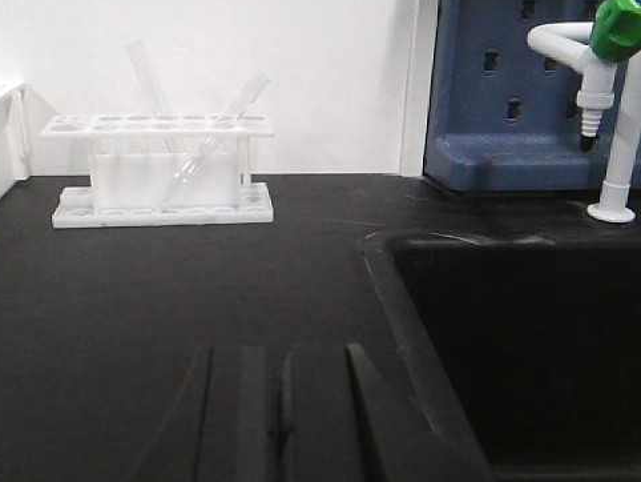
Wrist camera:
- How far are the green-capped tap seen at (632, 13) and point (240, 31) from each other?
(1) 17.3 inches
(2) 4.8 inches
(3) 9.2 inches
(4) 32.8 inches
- (1) 17.3 inches
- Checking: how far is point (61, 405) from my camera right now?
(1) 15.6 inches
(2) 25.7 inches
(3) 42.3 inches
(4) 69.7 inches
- (1) 15.6 inches
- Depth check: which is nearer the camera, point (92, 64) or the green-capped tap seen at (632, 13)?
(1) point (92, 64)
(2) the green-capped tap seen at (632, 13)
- (2) the green-capped tap seen at (632, 13)
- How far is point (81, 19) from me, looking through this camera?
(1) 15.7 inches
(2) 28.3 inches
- (2) 28.3 inches
